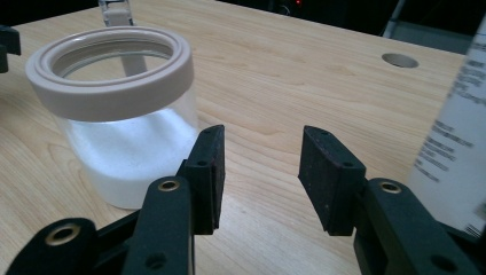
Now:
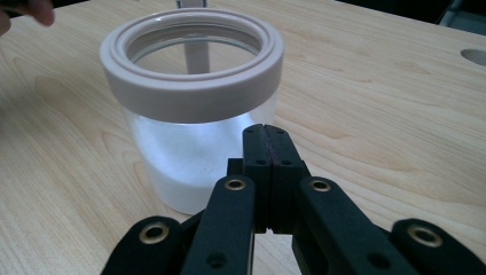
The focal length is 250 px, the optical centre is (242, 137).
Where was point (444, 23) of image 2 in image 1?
[388, 32]
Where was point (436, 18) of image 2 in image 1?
[381, 29]
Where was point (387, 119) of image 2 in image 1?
[315, 115]
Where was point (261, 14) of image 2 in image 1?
[211, 28]
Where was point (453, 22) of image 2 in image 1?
[395, 31]
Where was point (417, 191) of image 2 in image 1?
hidden
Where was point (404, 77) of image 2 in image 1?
[332, 79]
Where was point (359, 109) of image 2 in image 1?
[291, 108]
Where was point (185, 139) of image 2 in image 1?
[108, 136]
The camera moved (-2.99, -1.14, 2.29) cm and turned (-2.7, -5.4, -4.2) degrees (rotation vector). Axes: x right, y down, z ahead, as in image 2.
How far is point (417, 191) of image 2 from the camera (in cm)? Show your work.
In image 1: hidden, so can't triangulate
Depth by eye ≈ 16.5 cm
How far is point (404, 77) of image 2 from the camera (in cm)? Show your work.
In image 1: (332, 79)
Lens distortion: small
With the camera's turn undone = (332, 79) rotated by (2.7, 5.4, 4.2) degrees = (366, 72)
Parallax in x = 366 - 404 = -38 px
Pixels from centre = 366 - 242 = 124 px
Depth = (focal length * move right - pixels from centre * move ahead) / parallax = (250 * (-2.99) - 124 * 2.29) / (-38) = (-747.5 - 283.96) / (-38) = -1031.46 / (-38) = 27.1 cm
